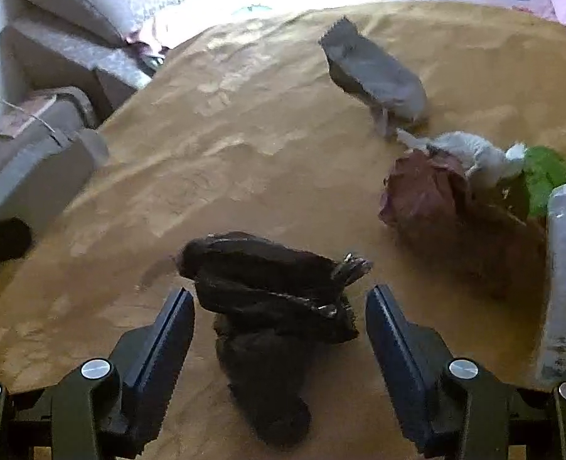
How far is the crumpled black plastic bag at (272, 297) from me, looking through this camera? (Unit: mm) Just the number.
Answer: 129
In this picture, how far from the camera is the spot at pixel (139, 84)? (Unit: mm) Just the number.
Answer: 886
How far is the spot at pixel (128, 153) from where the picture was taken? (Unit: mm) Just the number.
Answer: 257
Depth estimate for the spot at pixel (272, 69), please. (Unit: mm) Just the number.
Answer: 294
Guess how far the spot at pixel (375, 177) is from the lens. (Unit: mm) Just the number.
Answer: 198
